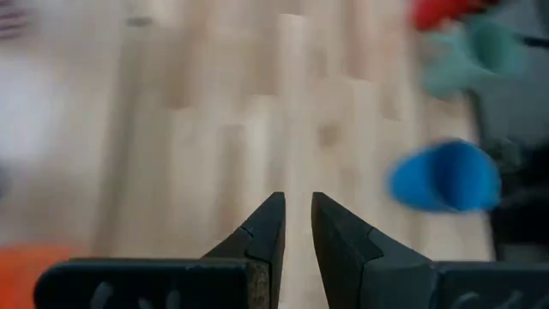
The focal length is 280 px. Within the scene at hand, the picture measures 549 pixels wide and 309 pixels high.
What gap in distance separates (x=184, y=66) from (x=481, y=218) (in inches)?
19.55

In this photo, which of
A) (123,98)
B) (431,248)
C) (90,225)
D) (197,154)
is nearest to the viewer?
(90,225)

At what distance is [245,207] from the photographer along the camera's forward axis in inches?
14.34

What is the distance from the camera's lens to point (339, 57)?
43.8 centimetres

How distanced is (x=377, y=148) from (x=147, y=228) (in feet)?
1.092

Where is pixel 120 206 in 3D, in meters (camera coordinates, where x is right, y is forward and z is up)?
(-0.191, 0.339, -0.060)

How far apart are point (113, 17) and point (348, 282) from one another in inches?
16.02

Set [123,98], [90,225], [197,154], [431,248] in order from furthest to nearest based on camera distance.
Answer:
[431,248], [197,154], [123,98], [90,225]

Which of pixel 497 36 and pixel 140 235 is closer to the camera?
pixel 140 235

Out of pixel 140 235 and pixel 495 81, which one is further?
pixel 495 81

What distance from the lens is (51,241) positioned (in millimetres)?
280

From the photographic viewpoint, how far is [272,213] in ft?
0.275

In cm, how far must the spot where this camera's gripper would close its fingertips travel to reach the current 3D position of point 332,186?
29.0

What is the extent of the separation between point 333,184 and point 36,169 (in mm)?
350

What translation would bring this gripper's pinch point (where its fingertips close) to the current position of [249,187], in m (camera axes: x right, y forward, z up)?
(-0.046, 0.261, -0.021)

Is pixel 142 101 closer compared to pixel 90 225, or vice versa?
pixel 90 225

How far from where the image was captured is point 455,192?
366 mm

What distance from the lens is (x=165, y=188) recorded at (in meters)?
0.352

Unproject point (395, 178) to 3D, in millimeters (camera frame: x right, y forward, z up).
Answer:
(167, 391, -31)

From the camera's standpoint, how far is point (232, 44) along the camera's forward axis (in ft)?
1.354

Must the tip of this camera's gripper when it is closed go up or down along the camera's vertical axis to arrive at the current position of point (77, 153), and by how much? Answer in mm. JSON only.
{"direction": "up", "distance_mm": 23}

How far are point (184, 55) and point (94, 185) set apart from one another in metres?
0.212

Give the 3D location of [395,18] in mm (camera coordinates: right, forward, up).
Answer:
(204, 475, 239)

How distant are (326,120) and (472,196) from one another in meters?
0.209

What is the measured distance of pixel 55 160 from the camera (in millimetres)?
297

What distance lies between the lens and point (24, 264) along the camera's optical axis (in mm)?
271

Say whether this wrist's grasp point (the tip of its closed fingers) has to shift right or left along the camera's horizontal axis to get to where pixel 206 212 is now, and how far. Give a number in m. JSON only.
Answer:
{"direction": "left", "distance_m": 0.099}
